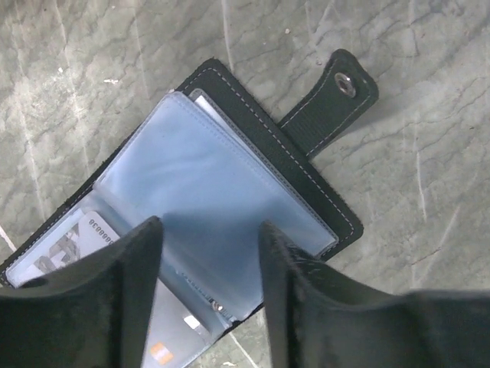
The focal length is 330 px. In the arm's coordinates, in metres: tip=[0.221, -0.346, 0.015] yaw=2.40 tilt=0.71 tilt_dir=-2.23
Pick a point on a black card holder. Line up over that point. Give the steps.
Black card holder: pixel (259, 130)
Where the gripper would land: (210, 224)
Error right in the image ≈ 0.022 m
Error up in the image ≈ 0.042 m
Image right, in the arm's axes = (cos(yaw), sin(yaw)) = (cos(2.40), sin(2.40)) = (-0.737, 0.675)
Image up, in the arm's axes = (-sin(yaw), cos(yaw)) = (-0.675, -0.737)
Move = error right × image right + error up × image up = 0.022 × (-0.737, 0.675) + 0.042 × (-0.675, -0.737) = (-0.045, -0.016) m
Goal = tip + move = (0.221, -0.346) + (-0.045, -0.016) = (0.176, -0.362) m
Distance to move = √((-0.045)² + (-0.016)²) = 0.048 m
Lined up to begin with (within 0.02 m)? 0.048 ≥ 0.02, so no
